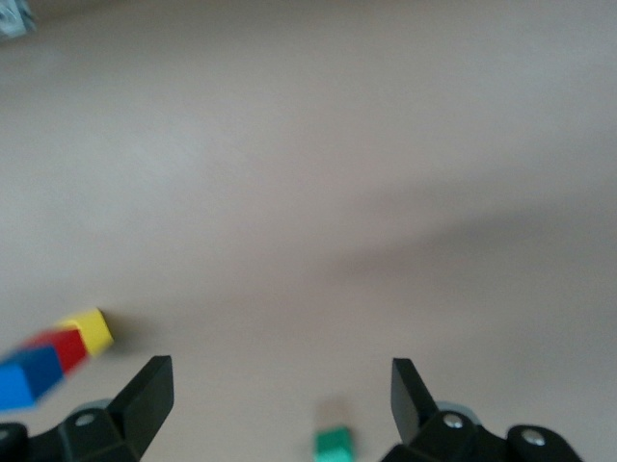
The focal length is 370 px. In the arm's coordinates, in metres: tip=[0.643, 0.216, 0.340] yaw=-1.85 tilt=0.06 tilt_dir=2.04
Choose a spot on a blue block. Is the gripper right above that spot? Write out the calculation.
Blue block: pixel (31, 371)
Spot straight below the gripper: (310, 237)
Error right in the picture ≈ -0.301 m
Error up in the picture ≈ -0.123 m
Picture right, in the arm's axes = (cos(yaw), sin(yaw)) = (cos(-1.85), sin(-1.85)) = (-0.276, -0.961)
Picture up, in the arm's axes = (-sin(yaw), cos(yaw)) = (0.961, -0.276)
Move = error right × picture right + error up × picture up = -0.301 × (-0.276, -0.961) + (-0.123) × (0.961, -0.276) = (-0.035, 0.323) m
New position = tip + move = (0.643, 0.216) + (-0.035, 0.323) = (0.608, 0.539) m
Length of the move = √((-0.035)² + 0.323²) = 0.325 m
Lined up (within 0.02 m)? 0.325 ≥ 0.02, so no
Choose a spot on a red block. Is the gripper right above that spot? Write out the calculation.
Red block: pixel (67, 342)
Spot straight below the gripper: (310, 237)
Error right in the picture ≈ -0.298 m
Error up in the picture ≈ -0.116 m
Picture right, in the arm's axes = (cos(yaw), sin(yaw)) = (cos(-1.85), sin(-1.85)) = (-0.276, -0.961)
Picture up, in the arm's axes = (-sin(yaw), cos(yaw)) = (0.961, -0.276)
Move = error right × picture right + error up × picture up = -0.298 × (-0.276, -0.961) + (-0.116) × (0.961, -0.276) = (-0.029, 0.318) m
New position = tip + move = (0.643, 0.216) + (-0.029, 0.318) = (0.614, 0.534) m
Length of the move = √((-0.029)² + 0.318²) = 0.319 m
Lined up (within 0.02 m)? 0.319 ≥ 0.02, so no
